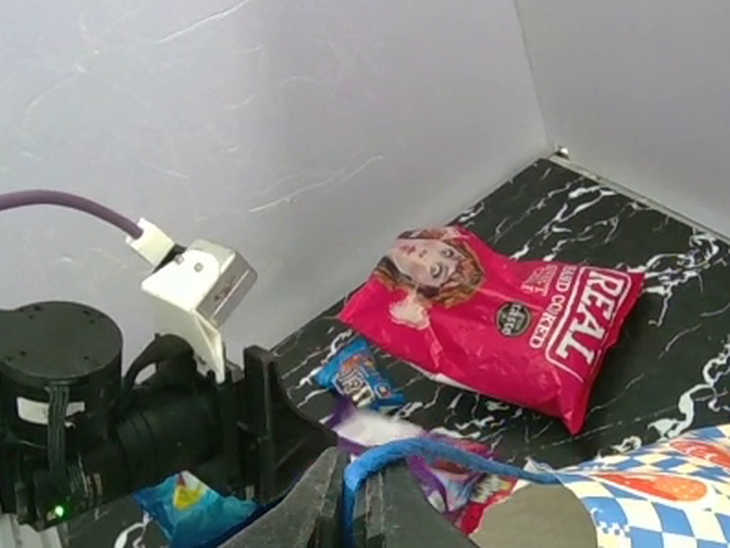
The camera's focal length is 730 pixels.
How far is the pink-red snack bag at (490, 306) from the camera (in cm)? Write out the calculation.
Physical span ≈ 21.6 cm
Endpoints: (380, 261), (603, 352)
Span in pixels = √((603 - 380)² + (352 - 261)²) = 241 px
Distance = focal length · physical span / span in pixels = 730 · 21.6 / 241 = 65.4 cm
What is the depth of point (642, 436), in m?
0.60
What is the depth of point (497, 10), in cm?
78.8
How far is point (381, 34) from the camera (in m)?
0.74
